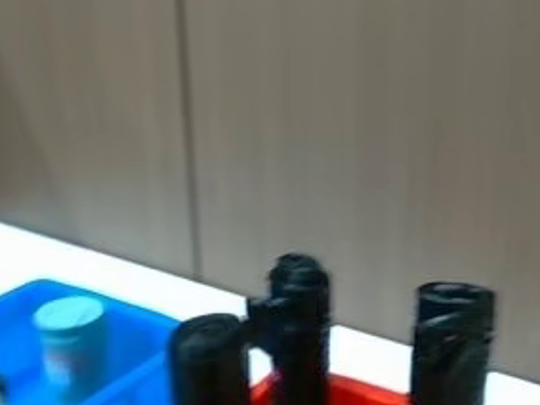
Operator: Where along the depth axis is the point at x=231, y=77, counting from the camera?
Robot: The estimated depth of the point at x=231, y=77 from the camera is 699 millimeters.
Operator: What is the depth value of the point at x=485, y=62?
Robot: Measured from the camera, the point at x=485, y=62 is 554 millimeters away.
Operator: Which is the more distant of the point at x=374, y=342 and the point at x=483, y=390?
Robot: Between the point at x=483, y=390 and the point at x=374, y=342, the one that lies farther from the camera is the point at x=374, y=342.
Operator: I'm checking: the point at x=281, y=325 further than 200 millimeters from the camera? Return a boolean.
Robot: true
